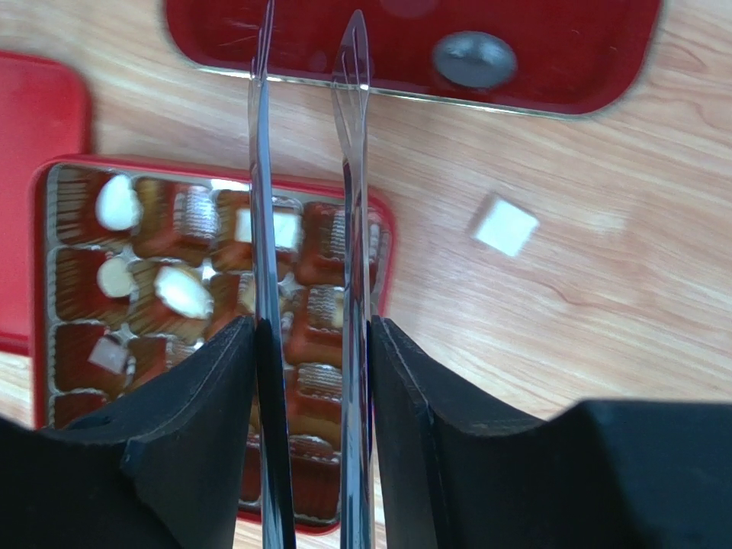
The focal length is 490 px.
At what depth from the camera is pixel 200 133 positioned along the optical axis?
0.27 meters

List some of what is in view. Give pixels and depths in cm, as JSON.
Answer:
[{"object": "dark round chocolate", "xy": [474, 57], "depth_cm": 23.9}]

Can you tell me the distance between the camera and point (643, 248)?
0.28 metres

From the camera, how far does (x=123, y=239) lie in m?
0.26

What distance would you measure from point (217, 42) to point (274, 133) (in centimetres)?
5.6

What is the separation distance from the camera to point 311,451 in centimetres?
26.9

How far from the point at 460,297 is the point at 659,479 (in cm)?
25.6

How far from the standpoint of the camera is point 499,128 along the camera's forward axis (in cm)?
26.7

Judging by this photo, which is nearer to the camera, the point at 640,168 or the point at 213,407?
the point at 213,407

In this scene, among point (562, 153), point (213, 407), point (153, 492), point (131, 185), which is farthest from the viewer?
point (562, 153)

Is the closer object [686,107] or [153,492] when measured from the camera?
[153,492]

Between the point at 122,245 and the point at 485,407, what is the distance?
0.24 metres

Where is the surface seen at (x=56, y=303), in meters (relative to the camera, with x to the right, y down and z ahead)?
(-0.169, 0.016, 0.250)

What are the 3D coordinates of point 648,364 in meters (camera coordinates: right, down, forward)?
(0.156, 0.050, 0.291)

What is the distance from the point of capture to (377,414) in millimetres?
115

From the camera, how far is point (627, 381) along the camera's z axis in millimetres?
294

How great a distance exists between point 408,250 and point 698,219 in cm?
14.8

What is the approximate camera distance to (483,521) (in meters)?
0.06
